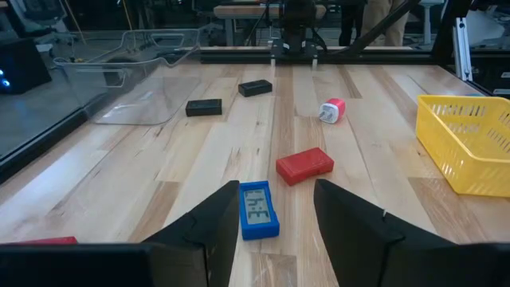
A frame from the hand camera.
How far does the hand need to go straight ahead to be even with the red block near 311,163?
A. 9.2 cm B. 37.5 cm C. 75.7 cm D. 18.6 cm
D
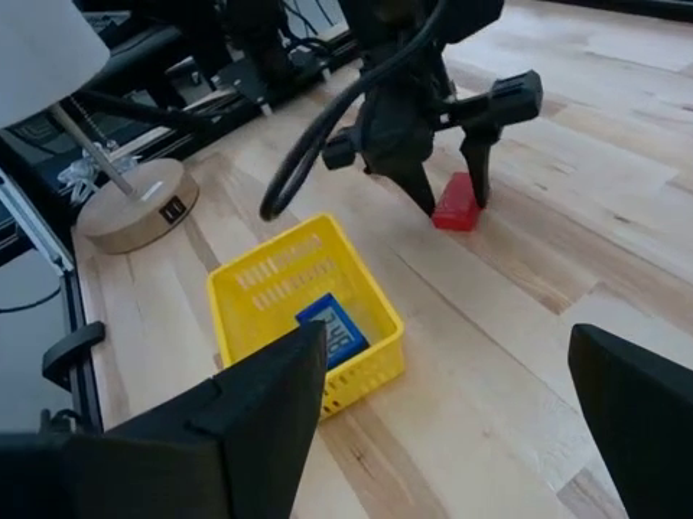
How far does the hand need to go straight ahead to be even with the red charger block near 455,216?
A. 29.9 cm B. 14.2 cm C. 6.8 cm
A
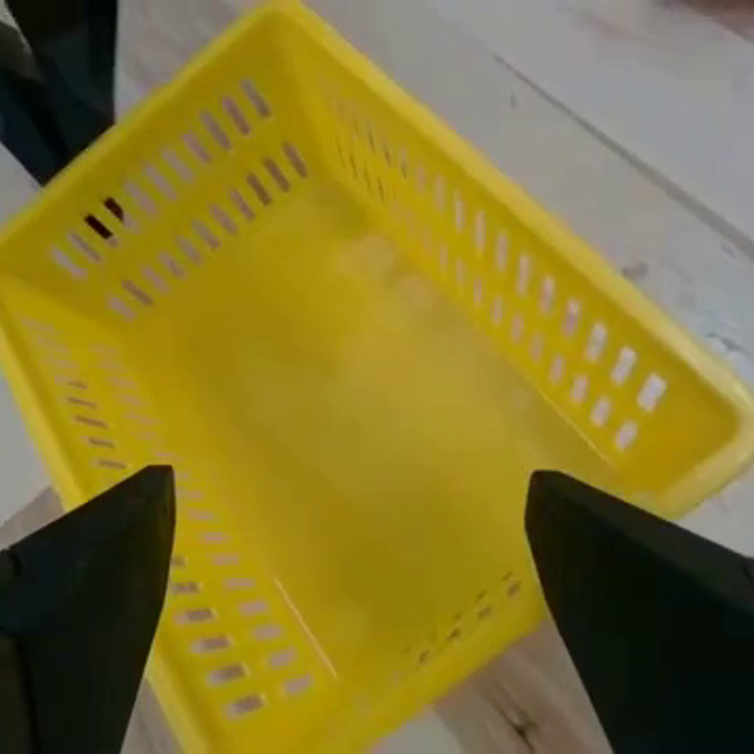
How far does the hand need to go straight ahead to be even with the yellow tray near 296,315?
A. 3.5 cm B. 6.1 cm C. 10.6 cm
C
